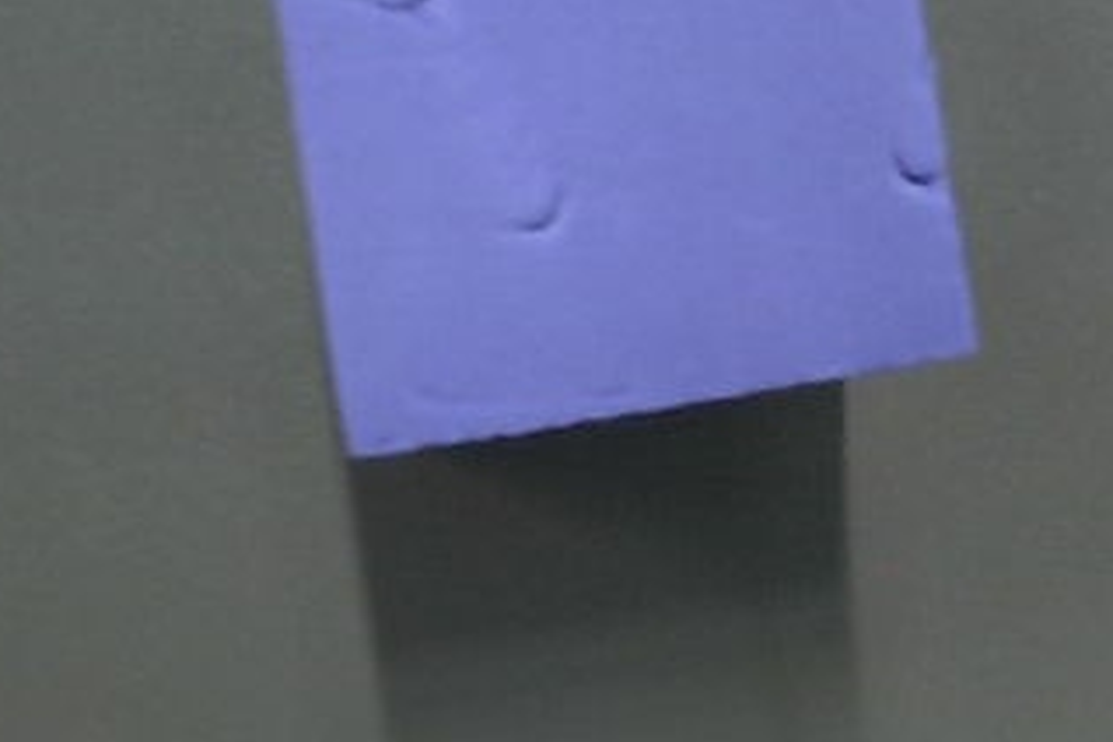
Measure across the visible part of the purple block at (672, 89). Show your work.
Real size ≈ 6.2 cm
Endpoints: (301, 149), (926, 48)
Size in pixels = sqrt((926 - 301)^2 + (149 - 48)^2) = 633 px
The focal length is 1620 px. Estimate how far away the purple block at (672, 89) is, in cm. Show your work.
Distance = focal length * real size / size in pixels = 1620 * 6.2 / 633 = 15.9 cm
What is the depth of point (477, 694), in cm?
22.0
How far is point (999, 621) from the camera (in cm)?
22.0
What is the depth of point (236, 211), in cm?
21.9
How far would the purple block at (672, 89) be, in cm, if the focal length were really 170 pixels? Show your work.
Distance = focal length * real size / size in pixels = 170 * 6.2 / 633 = 1.7 cm
